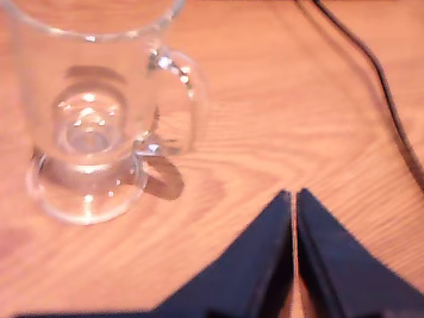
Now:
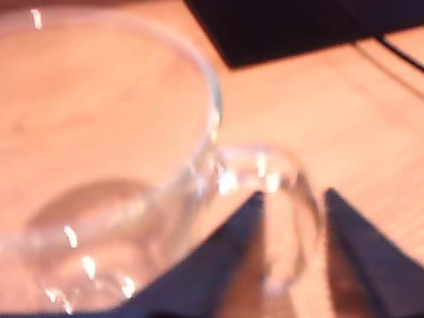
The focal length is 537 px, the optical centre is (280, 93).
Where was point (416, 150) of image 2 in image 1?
[313, 73]
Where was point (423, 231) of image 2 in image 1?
[299, 119]
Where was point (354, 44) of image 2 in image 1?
out of view
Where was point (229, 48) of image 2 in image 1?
out of view
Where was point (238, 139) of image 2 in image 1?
[190, 41]
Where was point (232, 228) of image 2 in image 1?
on the gripper
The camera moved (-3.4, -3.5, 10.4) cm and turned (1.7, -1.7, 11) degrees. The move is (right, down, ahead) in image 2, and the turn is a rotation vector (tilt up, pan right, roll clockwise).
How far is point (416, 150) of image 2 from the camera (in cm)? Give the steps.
Match in image 1: (313, 73)
Lens distortion: small
Without the rotation = (313, 73) rotated by (-1.7, 1.7, -11) degrees = (326, 81)
Shift in x = 326 − 416 = -90 px
Pixels from centre = 326 − 280 = 46 px
Depth = (focal length × move right − pixels from centre × move ahead) ÷ shift = (537 × (-3.4) − 46 × 10.4) ÷ (-90) = (-1825.8 − 478.4) ÷ (-90) = -2304.2 ÷ (-90) = 25.6 cm
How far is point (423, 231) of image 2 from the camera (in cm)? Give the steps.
Match in image 1: (299, 119)
Lens distortion: small
Without the rotation = (299, 119) rotated by (-1.7, 1.7, -11) degrees = (321, 129)
Shift in x = 321 − 423 = -102 px
Pixels from centre = 321 − 280 = 41 px
Depth = (focal length × move right − pixels from centre × move ahead) ÷ shift = (537 × (-3.4) − 41 × 10.4) ÷ (-102) = (-1825.8 − 426.4) ÷ (-102) = -2252.2 ÷ (-102) = 22.1 cm
